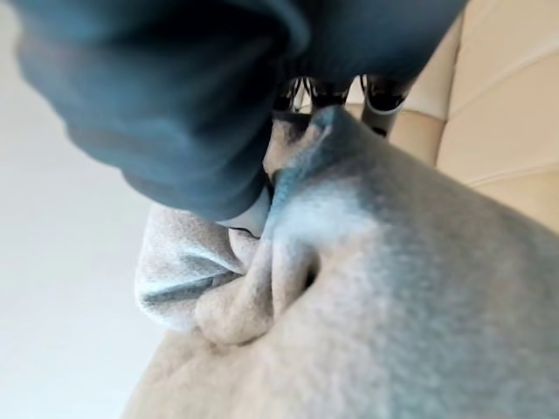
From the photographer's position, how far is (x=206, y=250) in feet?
0.322

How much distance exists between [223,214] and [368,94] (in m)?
0.069

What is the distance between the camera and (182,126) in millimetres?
54

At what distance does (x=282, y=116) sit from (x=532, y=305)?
9.1cm

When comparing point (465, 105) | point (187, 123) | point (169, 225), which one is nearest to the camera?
point (187, 123)

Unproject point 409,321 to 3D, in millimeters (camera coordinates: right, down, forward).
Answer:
(33, 23, 65)

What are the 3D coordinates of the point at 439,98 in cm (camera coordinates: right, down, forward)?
(39.9, -28.9, 64.1)

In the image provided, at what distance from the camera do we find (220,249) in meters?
0.099

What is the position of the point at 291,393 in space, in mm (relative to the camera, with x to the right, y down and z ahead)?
(6, 40, 65)

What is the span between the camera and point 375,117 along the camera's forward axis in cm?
11.0

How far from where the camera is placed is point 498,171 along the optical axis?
1.536ft

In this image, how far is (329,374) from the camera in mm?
64

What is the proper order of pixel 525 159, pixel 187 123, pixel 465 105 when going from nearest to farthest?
pixel 187 123 → pixel 525 159 → pixel 465 105

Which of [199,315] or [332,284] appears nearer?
[332,284]

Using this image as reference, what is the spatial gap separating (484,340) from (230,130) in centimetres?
7.6

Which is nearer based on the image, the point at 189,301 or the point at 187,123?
the point at 187,123

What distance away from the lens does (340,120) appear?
0.094 m

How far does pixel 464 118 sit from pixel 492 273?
66.3 cm

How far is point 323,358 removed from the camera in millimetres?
66

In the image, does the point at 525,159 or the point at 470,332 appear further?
the point at 525,159

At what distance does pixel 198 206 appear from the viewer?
0.078 m

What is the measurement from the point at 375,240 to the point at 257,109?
0.147 feet
